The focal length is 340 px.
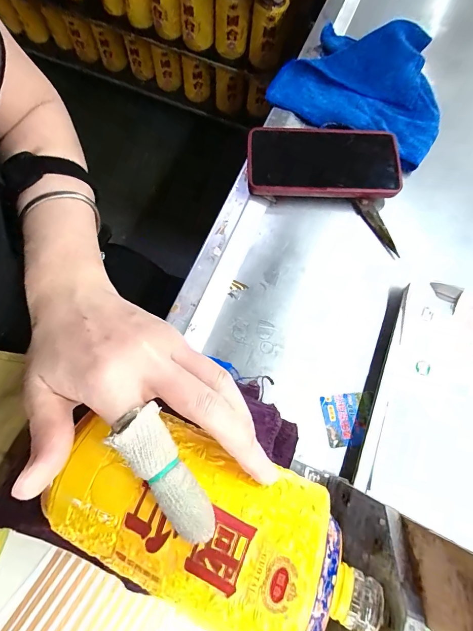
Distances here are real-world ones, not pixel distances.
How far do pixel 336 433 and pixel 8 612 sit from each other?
283 millimetres

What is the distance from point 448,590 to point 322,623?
6.2 centimetres

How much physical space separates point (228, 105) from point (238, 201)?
3.047 ft

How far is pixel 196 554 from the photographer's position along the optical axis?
0.170m

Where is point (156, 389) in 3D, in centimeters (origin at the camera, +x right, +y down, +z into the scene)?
(-4.3, 3.9, 18.2)

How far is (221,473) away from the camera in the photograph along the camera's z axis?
0.192 m

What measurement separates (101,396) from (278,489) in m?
0.107

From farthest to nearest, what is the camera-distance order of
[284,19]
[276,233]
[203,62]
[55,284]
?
[203,62]
[284,19]
[276,233]
[55,284]

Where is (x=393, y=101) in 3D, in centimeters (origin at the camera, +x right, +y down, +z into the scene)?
(19.7, -27.1, 42.1)

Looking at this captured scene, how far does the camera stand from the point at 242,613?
0.533 ft

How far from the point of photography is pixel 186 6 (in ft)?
2.645

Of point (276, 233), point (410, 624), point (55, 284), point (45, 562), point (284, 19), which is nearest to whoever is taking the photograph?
point (410, 624)

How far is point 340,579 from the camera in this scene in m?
0.195

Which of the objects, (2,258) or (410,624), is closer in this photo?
(410,624)

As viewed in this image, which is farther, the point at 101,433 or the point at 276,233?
the point at 276,233

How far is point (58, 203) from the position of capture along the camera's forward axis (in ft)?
0.836

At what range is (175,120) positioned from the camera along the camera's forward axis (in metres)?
1.180

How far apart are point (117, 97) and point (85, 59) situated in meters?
0.154

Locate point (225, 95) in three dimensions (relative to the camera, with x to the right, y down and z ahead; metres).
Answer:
(-0.035, -0.707, 1.054)

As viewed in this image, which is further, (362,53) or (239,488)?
(362,53)

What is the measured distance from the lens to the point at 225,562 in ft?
0.548

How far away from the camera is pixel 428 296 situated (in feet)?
1.145

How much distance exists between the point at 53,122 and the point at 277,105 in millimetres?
258
